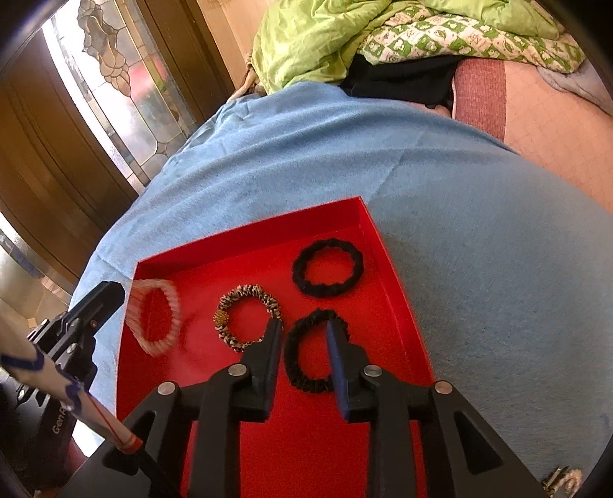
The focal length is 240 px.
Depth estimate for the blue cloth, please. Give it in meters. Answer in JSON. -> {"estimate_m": 0.165}
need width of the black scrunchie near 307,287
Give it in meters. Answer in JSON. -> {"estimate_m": 0.058}
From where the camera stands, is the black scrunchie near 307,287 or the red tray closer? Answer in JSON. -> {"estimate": "red tray"}
